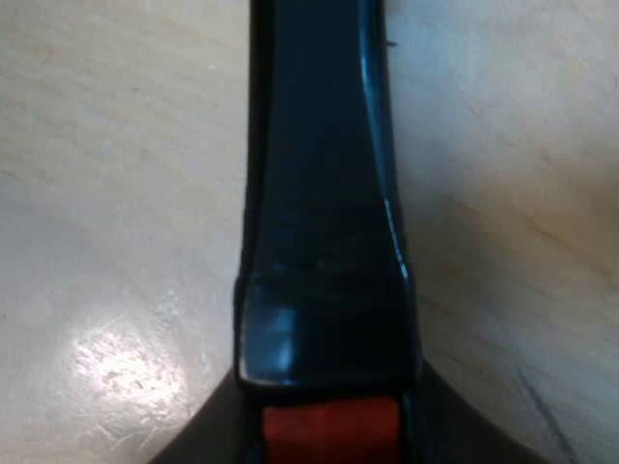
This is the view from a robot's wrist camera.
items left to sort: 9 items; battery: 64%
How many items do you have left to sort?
9 items
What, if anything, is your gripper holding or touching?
It seems to be holding a glossy, dark, elongated object, though the contact isn't fully clear.
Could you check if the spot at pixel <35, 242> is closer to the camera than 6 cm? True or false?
False
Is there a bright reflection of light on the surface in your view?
Yes, at the lower left.
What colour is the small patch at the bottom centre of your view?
Red
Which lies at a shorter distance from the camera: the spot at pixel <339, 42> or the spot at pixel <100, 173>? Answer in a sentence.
The spot at pixel <339, 42> is nearer the lens.
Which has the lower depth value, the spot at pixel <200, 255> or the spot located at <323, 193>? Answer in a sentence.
The spot located at <323, 193> is nearer the lens.
